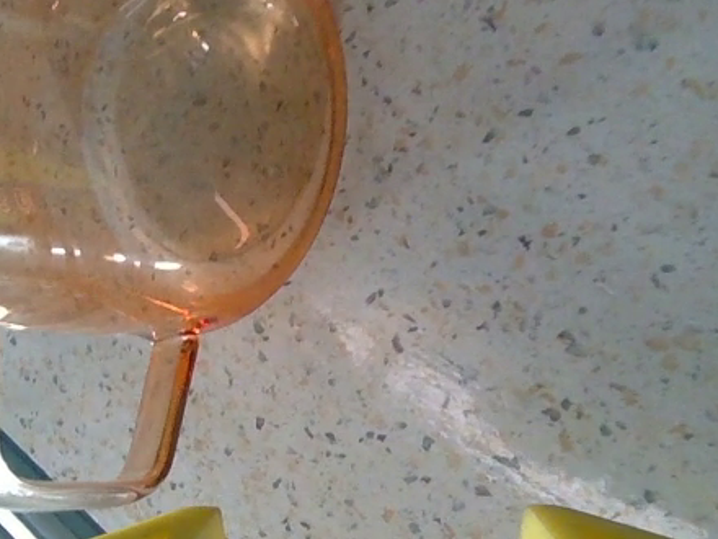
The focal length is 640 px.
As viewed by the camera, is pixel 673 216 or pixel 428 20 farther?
pixel 428 20

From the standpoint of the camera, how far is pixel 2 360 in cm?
21.9

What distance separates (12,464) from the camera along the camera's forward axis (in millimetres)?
223

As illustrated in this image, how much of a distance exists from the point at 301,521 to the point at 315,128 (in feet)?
0.316

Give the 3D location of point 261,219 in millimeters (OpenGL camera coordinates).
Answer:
(-24, 12, -156)

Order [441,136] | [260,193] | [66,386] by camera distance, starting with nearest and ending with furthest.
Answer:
[441,136], [260,193], [66,386]

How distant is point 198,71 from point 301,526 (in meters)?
0.118

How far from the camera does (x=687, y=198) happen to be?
0.366 feet

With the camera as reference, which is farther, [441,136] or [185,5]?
[185,5]

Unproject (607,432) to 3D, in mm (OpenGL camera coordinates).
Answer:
(48, -31, -120)

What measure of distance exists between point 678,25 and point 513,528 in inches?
3.96

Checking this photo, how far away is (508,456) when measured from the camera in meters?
0.130

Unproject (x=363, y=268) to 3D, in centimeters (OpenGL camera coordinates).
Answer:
(0.1, 0.0, -14.5)

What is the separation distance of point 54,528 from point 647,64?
0.222 m

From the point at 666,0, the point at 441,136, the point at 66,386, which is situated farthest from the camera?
the point at 66,386

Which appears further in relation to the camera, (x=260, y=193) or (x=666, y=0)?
(x=260, y=193)

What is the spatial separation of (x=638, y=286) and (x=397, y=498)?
71 millimetres

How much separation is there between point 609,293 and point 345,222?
0.059 meters

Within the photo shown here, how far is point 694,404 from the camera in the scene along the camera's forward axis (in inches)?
4.43

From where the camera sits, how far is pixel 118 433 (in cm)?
19.0

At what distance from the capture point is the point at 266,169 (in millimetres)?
154

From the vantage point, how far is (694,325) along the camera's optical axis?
11.2cm

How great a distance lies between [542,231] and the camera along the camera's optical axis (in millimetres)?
125
